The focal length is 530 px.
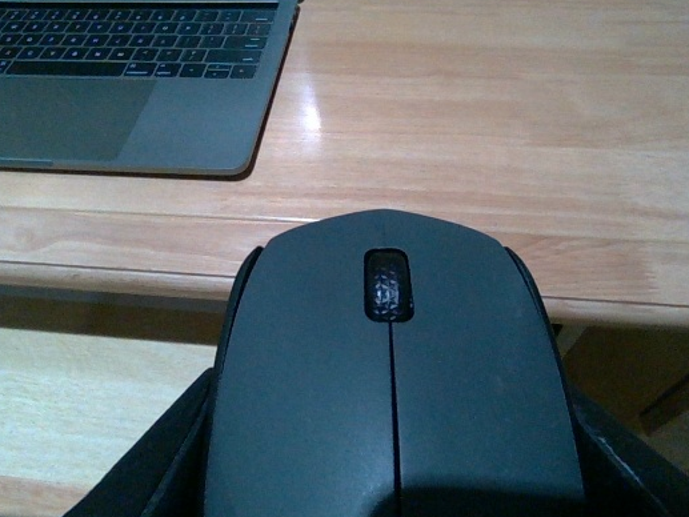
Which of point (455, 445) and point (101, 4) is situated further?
point (101, 4)

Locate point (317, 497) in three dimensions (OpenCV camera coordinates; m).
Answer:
(-0.003, 0.031, 0.068)

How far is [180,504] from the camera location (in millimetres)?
70

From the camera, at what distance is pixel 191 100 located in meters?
0.358

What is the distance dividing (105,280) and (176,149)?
9.6 centimetres

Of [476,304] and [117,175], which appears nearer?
[476,304]

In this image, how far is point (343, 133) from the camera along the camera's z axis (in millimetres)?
341

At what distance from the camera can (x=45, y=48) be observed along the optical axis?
15.98 inches

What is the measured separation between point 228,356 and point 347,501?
0.096 feet

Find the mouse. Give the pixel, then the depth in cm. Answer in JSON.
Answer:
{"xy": [392, 393], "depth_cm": 7.7}

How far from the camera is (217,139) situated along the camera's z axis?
332 mm

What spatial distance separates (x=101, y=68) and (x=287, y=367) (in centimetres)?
38.4

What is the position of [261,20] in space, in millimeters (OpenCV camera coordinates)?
(-65, -185, 413)

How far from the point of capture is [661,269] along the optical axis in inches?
10.58

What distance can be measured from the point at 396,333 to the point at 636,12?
44.0 cm

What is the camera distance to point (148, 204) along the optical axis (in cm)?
30.9

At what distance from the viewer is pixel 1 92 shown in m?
0.375

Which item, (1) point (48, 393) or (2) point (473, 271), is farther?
(1) point (48, 393)
